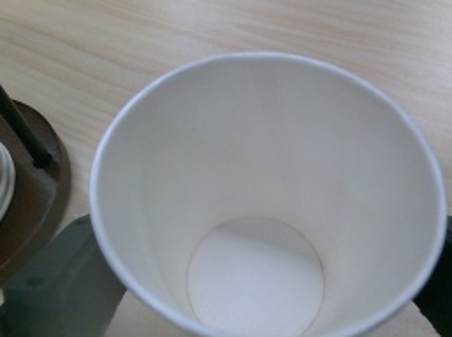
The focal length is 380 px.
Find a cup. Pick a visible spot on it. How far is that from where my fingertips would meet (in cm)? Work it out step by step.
Where the fingertips would meet: at (259, 228), depth ≈ 11.2 cm
Cup: at (268, 193), depth ≈ 13.2 cm
Ahead = object depth − fingertip depth = 13.2 − 11.2 = 2.0 cm
Right of the fingertips ≈ 0.4 cm
Down from the fingertips ≈ -1.1 cm
Distance = √(ahead² + right² + down²) = √(2.0² + 0.4² + (-1.1)²) = 2.3 cm
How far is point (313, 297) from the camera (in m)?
0.144
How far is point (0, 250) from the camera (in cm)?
14.9
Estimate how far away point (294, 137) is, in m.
0.097
